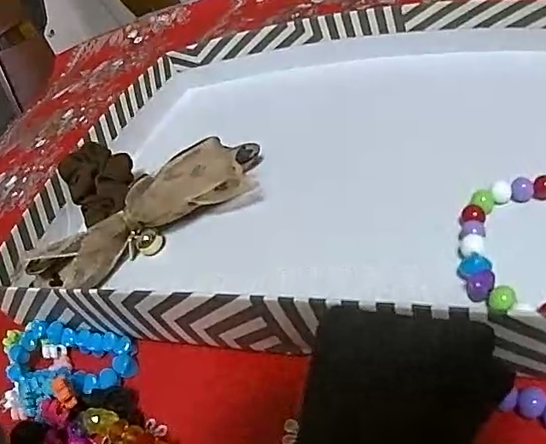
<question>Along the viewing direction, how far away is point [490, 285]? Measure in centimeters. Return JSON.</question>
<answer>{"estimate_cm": 16.4}</answer>
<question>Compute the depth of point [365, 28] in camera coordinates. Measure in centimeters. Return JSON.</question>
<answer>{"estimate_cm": 31.7}</answer>
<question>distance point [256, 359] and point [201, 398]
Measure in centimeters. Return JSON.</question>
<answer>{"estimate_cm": 2.6}</answer>
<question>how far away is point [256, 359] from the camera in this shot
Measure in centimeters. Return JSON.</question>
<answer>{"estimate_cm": 18.9}</answer>
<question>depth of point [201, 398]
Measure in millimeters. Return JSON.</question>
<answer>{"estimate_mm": 187}</answer>
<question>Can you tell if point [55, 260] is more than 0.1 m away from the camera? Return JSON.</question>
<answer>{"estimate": true}</answer>
